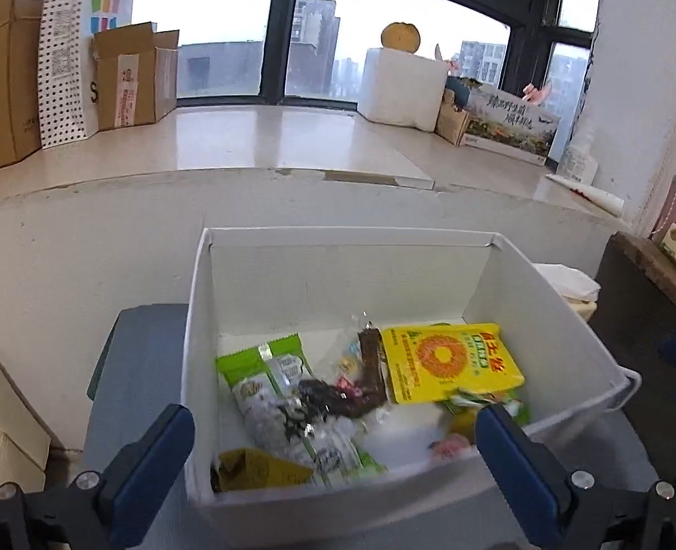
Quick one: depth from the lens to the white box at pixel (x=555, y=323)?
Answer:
about 25.4 cm
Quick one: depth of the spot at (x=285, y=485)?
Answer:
about 17.5 cm
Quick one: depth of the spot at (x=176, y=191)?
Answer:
about 34.1 cm
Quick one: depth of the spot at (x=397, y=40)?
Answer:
about 64.1 cm
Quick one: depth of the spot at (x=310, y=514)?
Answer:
about 12.6 cm
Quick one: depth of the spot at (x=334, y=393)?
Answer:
about 25.4 cm
